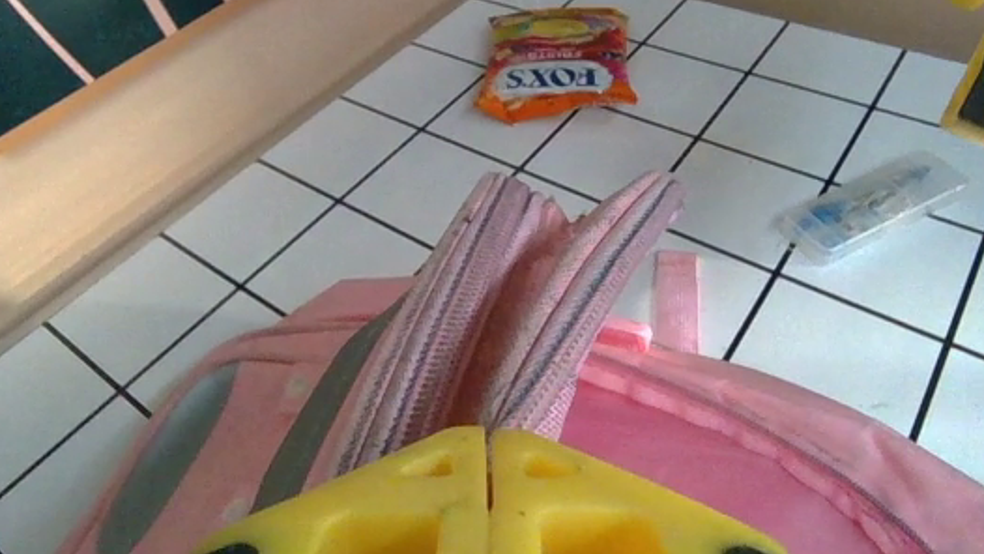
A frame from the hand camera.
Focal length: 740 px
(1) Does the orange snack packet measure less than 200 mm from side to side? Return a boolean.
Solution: True
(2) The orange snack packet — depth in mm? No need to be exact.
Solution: 618 mm.
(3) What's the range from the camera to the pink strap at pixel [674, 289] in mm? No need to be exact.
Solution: 473 mm.
